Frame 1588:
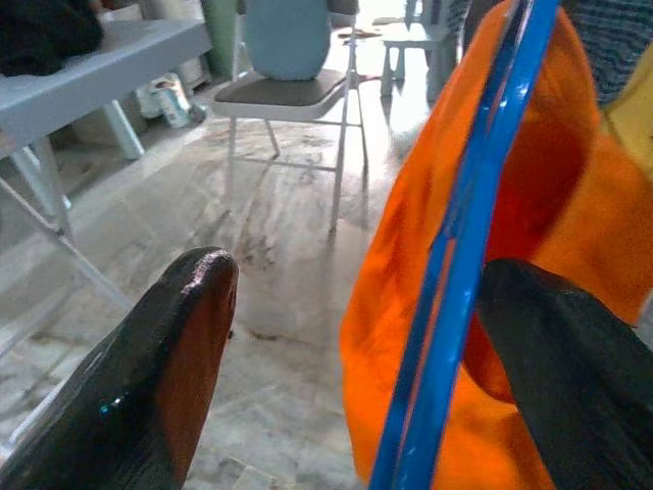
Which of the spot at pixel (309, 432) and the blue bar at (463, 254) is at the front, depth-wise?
The blue bar at (463, 254).
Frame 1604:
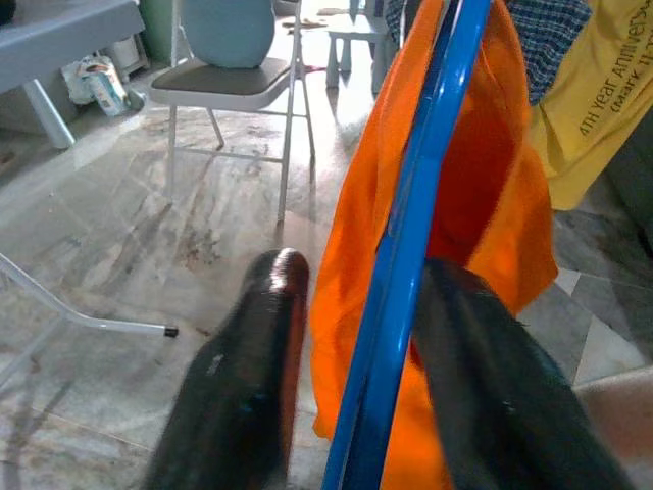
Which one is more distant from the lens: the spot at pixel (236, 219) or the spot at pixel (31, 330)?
The spot at pixel (236, 219).
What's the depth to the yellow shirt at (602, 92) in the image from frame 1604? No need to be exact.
Around 84 cm.
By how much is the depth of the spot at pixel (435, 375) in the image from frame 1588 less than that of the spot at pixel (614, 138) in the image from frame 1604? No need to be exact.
82 cm.
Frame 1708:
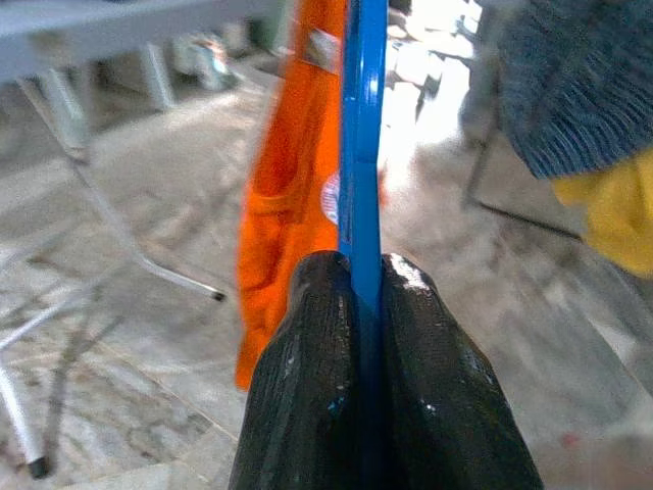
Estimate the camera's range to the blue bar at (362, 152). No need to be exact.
Around 9 cm.
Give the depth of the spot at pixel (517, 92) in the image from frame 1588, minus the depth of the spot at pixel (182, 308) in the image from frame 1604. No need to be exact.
-99 cm.
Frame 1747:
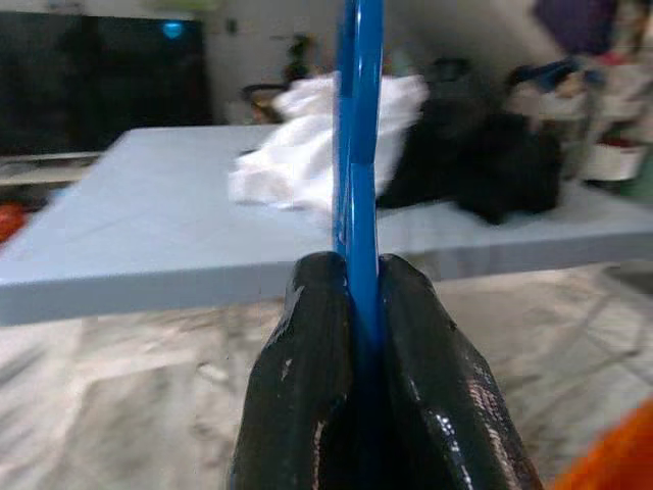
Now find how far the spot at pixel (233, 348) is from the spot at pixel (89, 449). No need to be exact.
Around 49 cm.
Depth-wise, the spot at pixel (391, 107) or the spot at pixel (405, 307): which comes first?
The spot at pixel (405, 307).
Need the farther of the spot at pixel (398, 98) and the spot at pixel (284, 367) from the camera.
The spot at pixel (398, 98).
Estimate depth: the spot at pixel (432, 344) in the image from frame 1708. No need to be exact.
Around 6 cm.
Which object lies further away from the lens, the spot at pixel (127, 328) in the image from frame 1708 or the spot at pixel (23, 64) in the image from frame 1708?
The spot at pixel (127, 328) in the image from frame 1708.
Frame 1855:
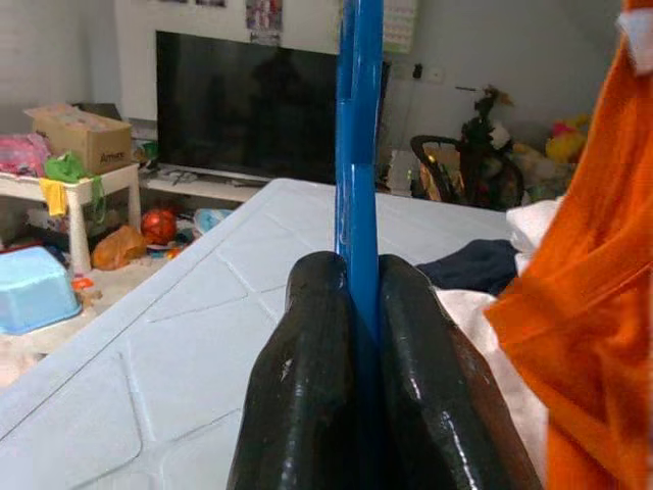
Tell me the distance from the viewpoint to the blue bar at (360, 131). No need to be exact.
Around 9 cm.
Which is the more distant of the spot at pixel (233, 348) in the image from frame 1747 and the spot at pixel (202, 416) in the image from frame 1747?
The spot at pixel (202, 416) in the image from frame 1747.
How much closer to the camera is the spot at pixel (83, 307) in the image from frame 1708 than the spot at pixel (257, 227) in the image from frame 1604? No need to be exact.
30 cm.
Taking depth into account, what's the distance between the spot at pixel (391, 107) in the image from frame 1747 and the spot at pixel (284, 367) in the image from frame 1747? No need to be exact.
Around 52 cm.
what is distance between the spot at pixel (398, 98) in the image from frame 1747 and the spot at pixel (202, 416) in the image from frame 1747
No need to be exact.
Around 96 cm.
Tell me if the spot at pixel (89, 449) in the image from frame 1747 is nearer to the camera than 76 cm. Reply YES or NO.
NO.
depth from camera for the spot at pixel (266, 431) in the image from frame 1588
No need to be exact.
Around 89 cm.
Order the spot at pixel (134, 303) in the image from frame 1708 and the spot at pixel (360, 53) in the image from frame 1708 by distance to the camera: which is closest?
The spot at pixel (360, 53) in the image from frame 1708.
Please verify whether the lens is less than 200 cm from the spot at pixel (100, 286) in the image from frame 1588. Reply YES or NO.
YES.
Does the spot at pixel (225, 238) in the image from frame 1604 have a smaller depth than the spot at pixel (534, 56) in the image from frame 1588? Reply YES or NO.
NO.
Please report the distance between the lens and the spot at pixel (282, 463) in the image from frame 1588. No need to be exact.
Around 85 cm.
